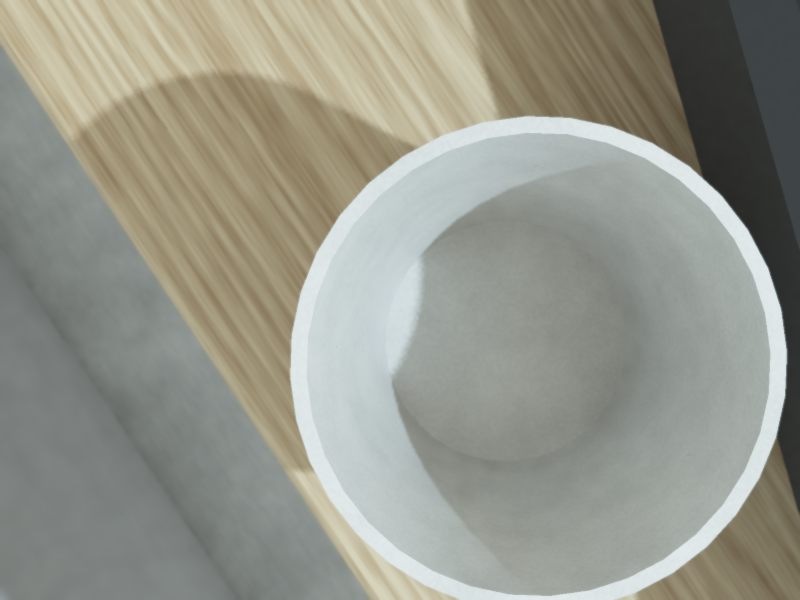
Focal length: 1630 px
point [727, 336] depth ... 32.3 centimeters
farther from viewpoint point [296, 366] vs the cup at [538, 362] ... The cup at [538, 362]
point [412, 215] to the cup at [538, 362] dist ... 7.0 centimeters
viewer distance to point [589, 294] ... 39.4 centimeters
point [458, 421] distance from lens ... 39.5 centimeters
